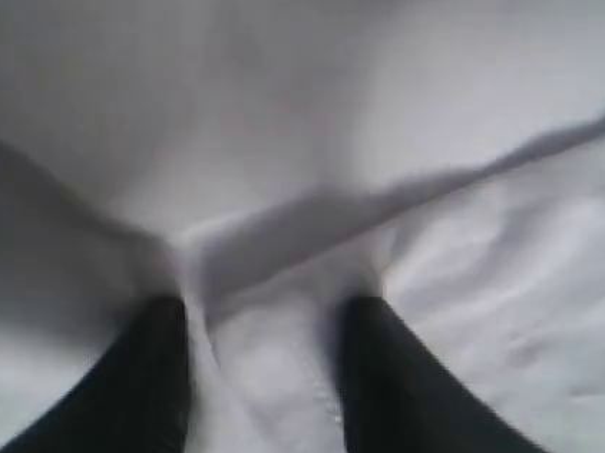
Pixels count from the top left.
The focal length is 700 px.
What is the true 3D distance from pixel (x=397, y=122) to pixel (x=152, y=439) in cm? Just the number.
5.7

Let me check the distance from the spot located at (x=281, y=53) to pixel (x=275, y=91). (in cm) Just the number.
0.6

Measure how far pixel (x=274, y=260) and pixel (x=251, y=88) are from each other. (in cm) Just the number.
2.9

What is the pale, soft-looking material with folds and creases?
White or light grey cloth

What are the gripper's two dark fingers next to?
The gripper's fingers are next to folded, pale fabric.

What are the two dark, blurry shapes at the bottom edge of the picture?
The gripper's fingers

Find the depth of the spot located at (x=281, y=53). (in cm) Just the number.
10.5

